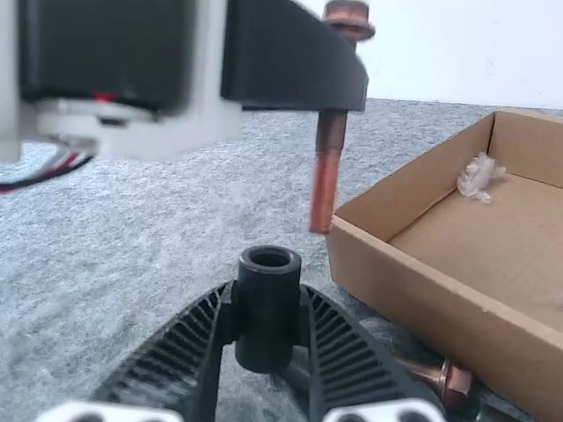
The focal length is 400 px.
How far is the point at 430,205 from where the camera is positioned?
237 mm

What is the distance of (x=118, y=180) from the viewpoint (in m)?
0.365

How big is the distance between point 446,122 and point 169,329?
36.0 cm

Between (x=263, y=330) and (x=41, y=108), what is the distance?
0.263 ft

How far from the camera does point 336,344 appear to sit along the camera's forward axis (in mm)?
94

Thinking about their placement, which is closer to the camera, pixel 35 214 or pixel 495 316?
pixel 495 316

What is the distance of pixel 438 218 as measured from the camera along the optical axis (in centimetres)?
23.2

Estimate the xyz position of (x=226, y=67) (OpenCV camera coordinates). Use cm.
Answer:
(-1.2, -2.7, 7.4)

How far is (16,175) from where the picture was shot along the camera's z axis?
0.404m

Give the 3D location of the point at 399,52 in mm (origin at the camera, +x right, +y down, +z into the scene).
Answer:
(122, -179, 448)

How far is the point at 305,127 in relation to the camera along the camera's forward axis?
0.429 meters

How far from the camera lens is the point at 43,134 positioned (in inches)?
2.49

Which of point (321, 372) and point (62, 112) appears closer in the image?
point (62, 112)

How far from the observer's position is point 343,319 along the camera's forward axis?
0.104 metres

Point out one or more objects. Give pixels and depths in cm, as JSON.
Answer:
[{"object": "sleeve", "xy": [268, 316], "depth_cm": 11.4}]

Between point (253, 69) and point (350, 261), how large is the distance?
0.115 meters

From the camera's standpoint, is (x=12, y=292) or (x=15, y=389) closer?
(x=15, y=389)
